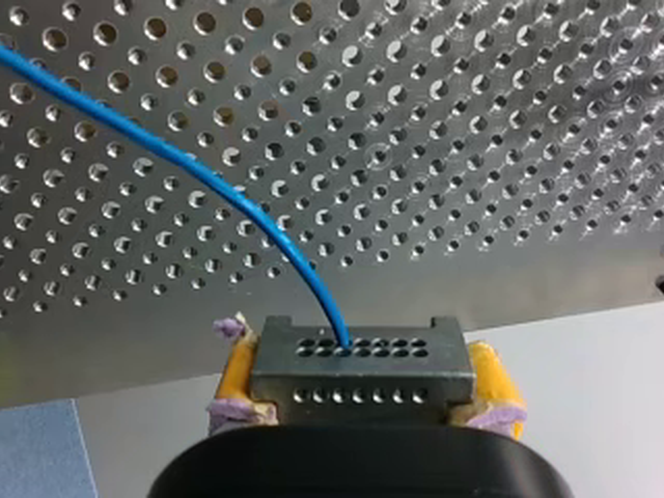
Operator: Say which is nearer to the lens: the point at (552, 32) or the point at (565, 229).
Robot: the point at (552, 32)
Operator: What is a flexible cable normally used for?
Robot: A flexible cable is normally used to carry electrical power or signals.
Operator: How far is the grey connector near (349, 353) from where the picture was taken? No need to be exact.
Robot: about 129 mm
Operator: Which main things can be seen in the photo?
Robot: The photo shows a perforated metal sheet, a blue cable, a grey block with holes, yellow-orange gripper fingers with purple pads, a black rounded part and a patch of blue material.
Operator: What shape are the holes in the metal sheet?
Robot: The holes in the metal sheet are round.
